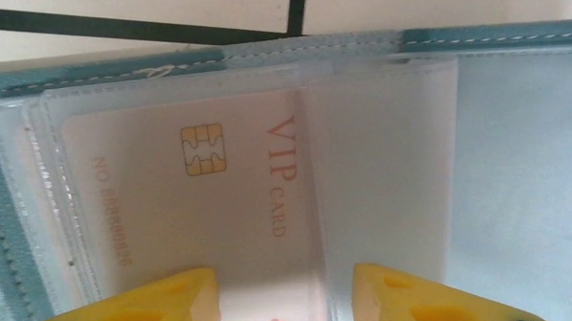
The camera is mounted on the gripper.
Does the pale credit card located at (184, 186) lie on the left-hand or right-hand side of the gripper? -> Left, judging by the image.
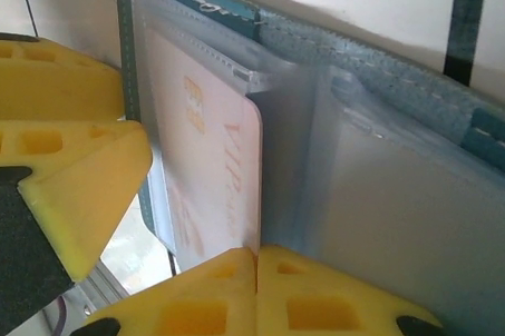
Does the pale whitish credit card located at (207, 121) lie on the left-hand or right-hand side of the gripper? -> Left, judging by the image.
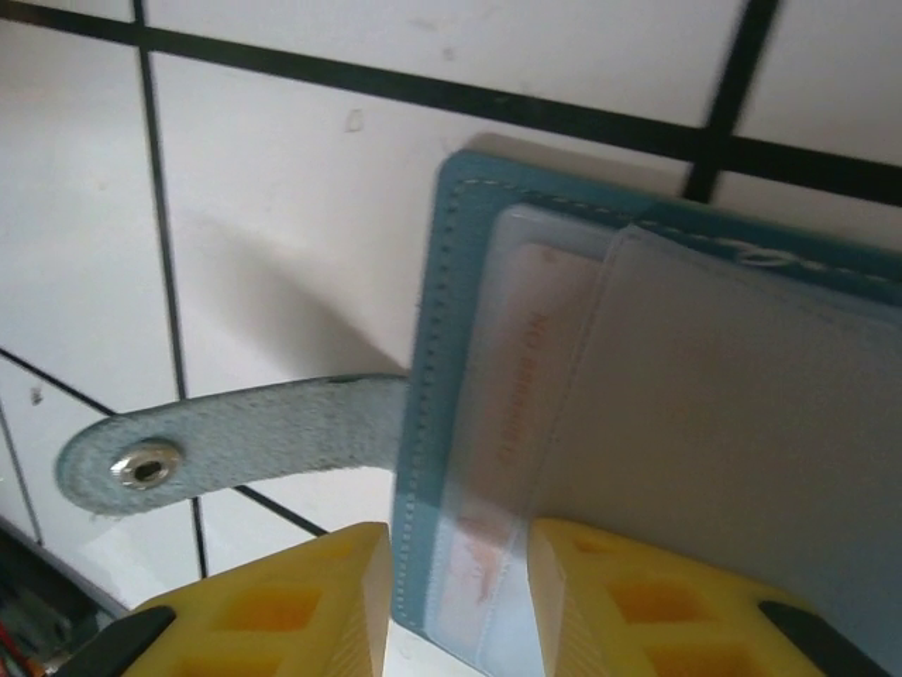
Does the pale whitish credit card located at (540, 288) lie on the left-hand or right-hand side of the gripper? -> Right, judging by the image.
